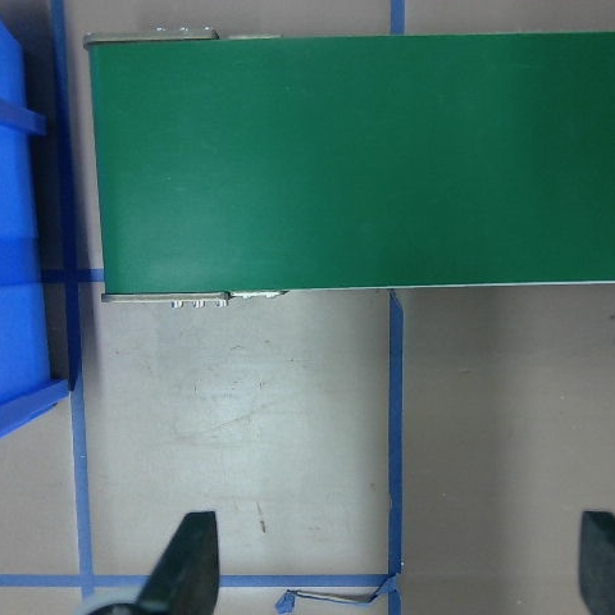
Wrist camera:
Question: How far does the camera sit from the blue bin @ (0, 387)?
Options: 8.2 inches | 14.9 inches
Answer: 14.9 inches

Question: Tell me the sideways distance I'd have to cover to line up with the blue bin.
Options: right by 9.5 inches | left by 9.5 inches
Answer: left by 9.5 inches

